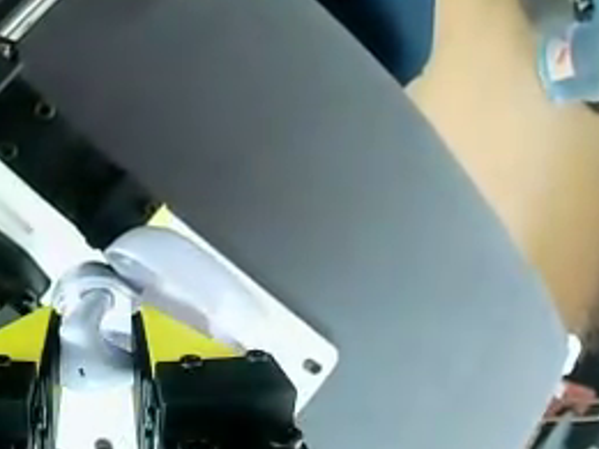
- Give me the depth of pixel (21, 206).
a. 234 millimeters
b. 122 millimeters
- a
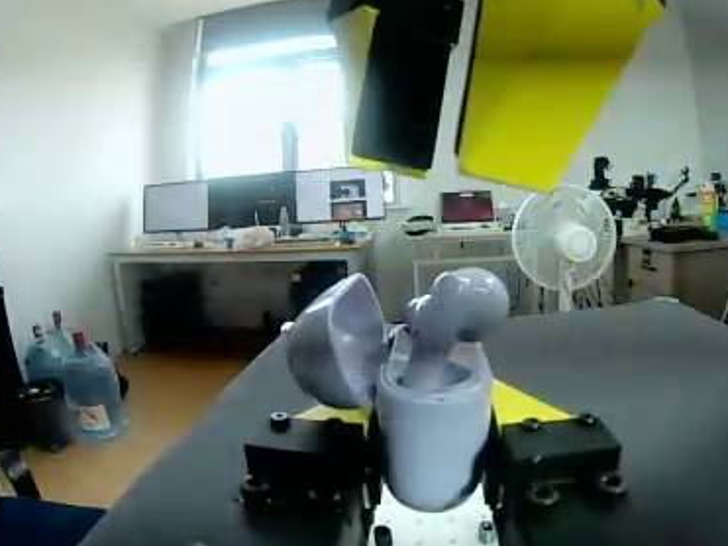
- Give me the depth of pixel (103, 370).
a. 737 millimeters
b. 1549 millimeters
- b
